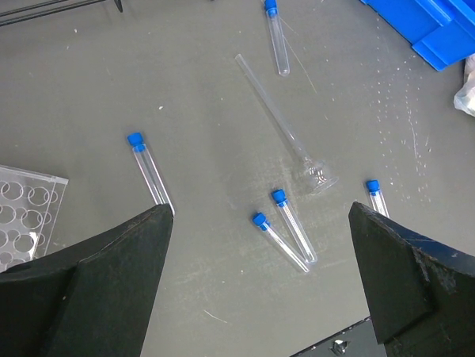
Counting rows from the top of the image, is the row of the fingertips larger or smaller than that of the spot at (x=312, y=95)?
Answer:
Larger.
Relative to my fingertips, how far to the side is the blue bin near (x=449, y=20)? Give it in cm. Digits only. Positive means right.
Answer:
20.7
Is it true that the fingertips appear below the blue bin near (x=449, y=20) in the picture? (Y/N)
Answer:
Y.
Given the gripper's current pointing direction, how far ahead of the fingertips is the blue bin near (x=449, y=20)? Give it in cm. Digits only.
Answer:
26.4
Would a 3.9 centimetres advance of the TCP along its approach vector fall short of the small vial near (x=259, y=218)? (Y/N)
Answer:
Y.
